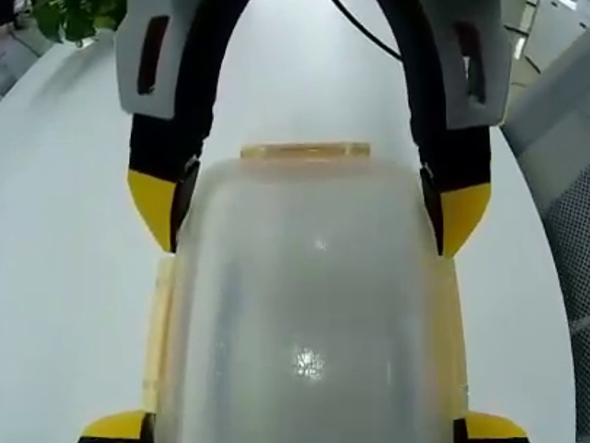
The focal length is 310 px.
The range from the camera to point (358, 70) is 0.31 meters.
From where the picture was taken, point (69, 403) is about 0.15 meters away.
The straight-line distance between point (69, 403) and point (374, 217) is 0.25 meters.
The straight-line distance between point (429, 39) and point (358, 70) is 0.27 meters.
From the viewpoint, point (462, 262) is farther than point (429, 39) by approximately 0.11 meters.
